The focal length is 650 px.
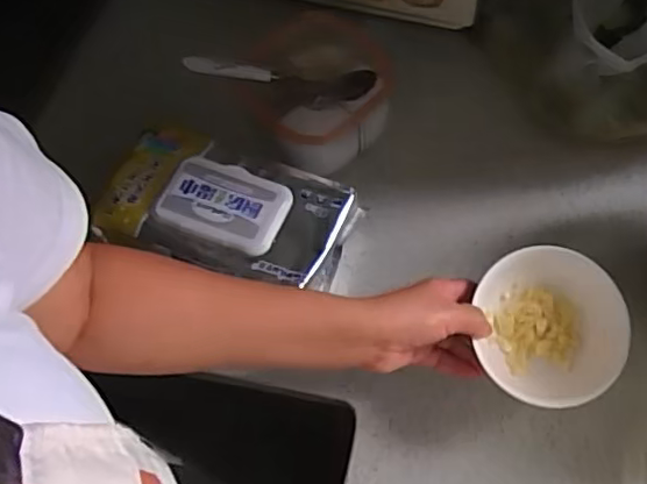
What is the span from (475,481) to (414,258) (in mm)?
216

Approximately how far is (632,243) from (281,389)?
366 mm

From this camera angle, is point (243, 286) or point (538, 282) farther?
point (538, 282)

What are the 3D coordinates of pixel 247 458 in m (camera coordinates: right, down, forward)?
(-0.092, 0.277, 0.886)

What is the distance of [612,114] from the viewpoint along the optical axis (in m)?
0.636

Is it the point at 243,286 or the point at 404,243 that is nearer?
the point at 243,286

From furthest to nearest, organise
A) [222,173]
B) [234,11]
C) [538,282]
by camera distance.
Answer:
[234,11] > [222,173] > [538,282]

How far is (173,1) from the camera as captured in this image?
861mm

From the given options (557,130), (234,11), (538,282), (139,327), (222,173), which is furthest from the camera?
(234,11)

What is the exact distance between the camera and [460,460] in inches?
22.59

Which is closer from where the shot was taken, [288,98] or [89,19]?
[288,98]

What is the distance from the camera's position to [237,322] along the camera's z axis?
1.474ft

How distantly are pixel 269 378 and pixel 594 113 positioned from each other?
416 mm

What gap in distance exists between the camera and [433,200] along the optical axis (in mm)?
679

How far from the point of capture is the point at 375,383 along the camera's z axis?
601mm

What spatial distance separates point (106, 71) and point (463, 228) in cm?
52.7

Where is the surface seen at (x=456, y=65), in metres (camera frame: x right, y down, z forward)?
(0.155, -0.205, 0.732)

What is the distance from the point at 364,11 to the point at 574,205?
1.080ft

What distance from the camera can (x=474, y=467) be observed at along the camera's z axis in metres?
0.570

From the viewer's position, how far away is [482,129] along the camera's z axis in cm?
70.7

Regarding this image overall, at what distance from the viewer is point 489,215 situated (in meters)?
0.665

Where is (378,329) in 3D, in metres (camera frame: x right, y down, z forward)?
(0.041, 0.061, 0.463)

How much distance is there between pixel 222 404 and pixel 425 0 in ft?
1.870
